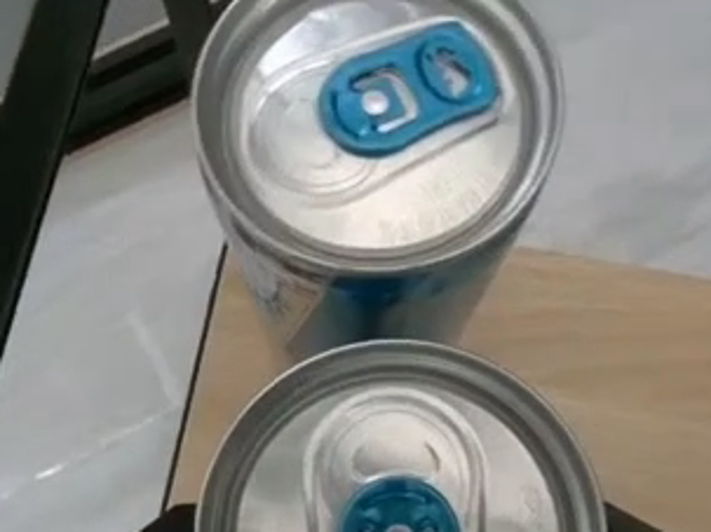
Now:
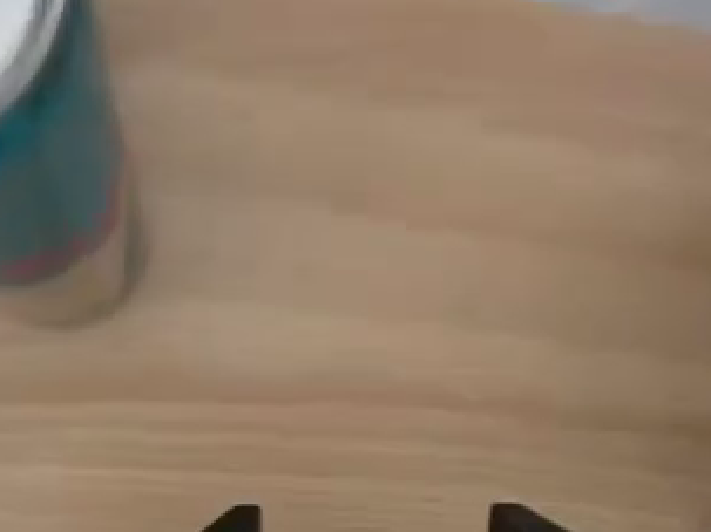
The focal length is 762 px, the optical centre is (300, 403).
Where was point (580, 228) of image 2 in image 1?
out of view
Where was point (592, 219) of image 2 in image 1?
out of view
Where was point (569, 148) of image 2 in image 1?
out of view
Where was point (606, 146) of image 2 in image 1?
out of view
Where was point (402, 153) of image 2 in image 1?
out of view
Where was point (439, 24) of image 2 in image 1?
out of view
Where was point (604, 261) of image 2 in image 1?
out of view
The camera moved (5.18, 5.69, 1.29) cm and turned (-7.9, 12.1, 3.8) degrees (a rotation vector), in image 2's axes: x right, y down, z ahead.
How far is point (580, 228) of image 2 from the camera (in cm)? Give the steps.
Same point in image 1: out of view, so can't triangulate
Estimated depth ~ 23.8 cm
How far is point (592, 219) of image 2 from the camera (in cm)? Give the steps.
Same point in image 1: out of view, so can't triangulate
Estimated depth ~ 23.8 cm
